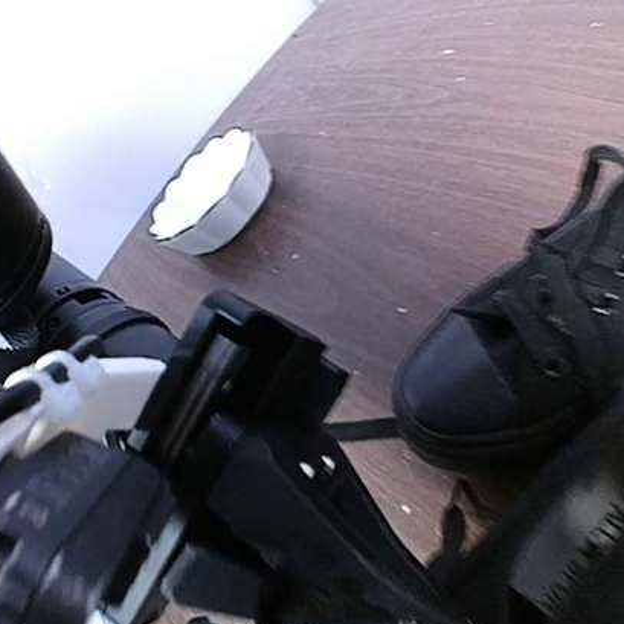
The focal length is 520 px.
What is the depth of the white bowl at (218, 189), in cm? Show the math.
True span: about 12.4 cm
Edge pixels: (169, 247), (258, 144)
Span in the image = sqrt((258 - 169)^2 + (247 - 144)^2) = 136 px
Distance = focal length * true span / span in the image = 520 * 12.4 / 136 = 47.4 cm
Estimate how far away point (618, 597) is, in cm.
12.4
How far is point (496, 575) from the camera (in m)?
0.14
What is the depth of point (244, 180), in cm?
43.1
